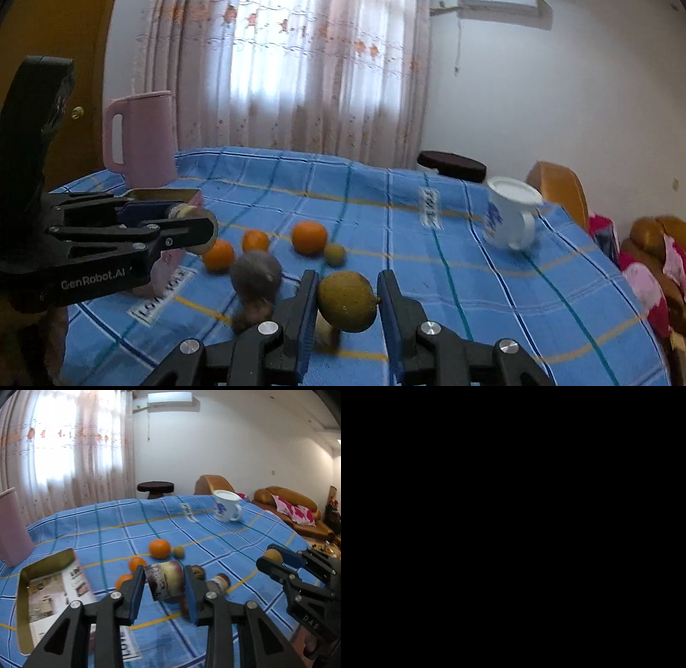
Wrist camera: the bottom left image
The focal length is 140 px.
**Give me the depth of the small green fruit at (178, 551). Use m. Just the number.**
0.293

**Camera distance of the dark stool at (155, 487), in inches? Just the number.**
79.9

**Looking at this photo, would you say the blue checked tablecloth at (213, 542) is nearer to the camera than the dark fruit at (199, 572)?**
no

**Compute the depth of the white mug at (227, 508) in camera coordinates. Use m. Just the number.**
0.452

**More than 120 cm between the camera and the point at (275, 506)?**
yes

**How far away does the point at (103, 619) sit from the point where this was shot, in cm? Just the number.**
5.2

